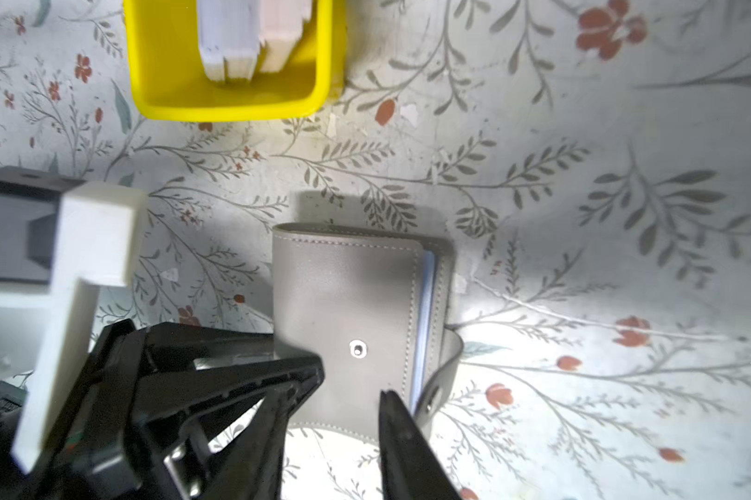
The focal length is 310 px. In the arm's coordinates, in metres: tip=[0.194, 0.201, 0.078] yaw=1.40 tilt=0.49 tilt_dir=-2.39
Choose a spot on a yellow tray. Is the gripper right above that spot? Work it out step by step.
Yellow tray: pixel (163, 88)
Spot straight below the gripper: (374, 328)
Offset right in the picture ≈ -0.098 m
Offset up in the picture ≈ 0.101 m
Picture right, in the arm's axes = (cos(yaw), sin(yaw)) = (cos(1.40), sin(1.40)) = (0.170, 0.985)
Picture up, in the arm's axes = (-sin(yaw), cos(yaw)) = (-0.985, 0.170)
Move = offset right × picture right + offset up × picture up = -0.098 × (0.170, 0.985) + 0.101 × (-0.985, 0.170) = (-0.116, -0.079) m
Target = tip + move = (0.194, 0.201) + (-0.116, -0.079) = (0.078, 0.122) m
Distance to move = √((-0.116)² + (-0.079)²) = 0.140 m
Lined up (within 0.02 m)? 0.140 ≥ 0.02, so no
